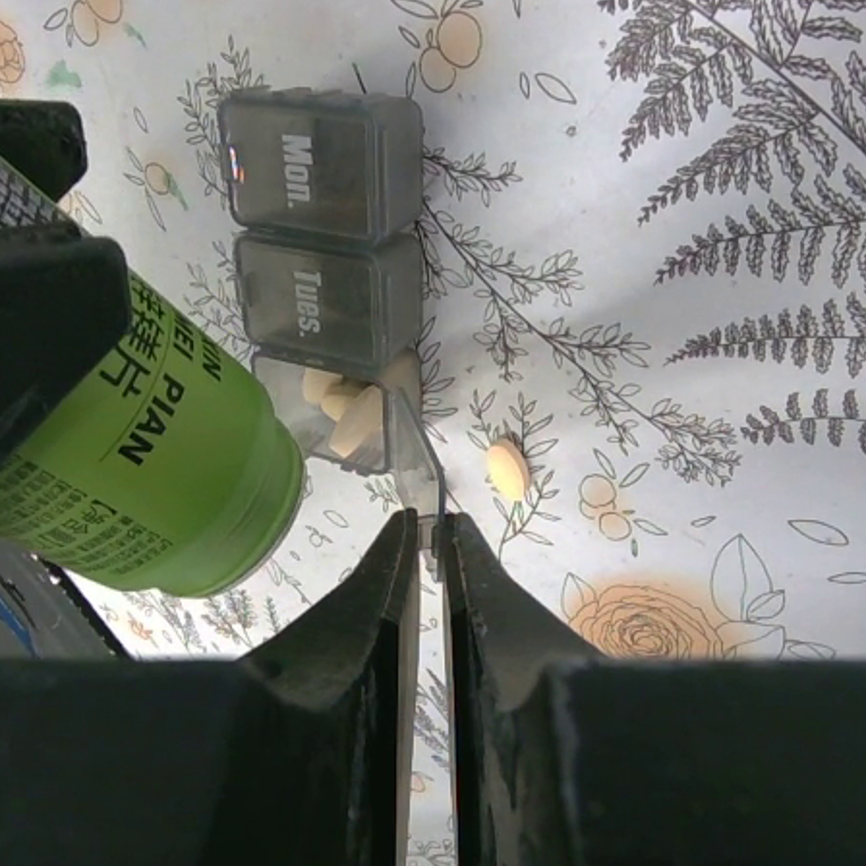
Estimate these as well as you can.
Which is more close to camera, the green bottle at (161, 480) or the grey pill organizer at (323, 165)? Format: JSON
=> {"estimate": "green bottle"}
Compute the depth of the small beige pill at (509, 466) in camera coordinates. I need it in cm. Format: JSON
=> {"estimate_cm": 19.3}
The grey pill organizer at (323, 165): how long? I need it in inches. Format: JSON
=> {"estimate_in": 3.4}
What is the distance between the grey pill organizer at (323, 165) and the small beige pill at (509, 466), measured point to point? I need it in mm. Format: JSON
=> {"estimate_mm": 85}
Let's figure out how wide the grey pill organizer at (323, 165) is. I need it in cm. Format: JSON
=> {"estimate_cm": 4.1}
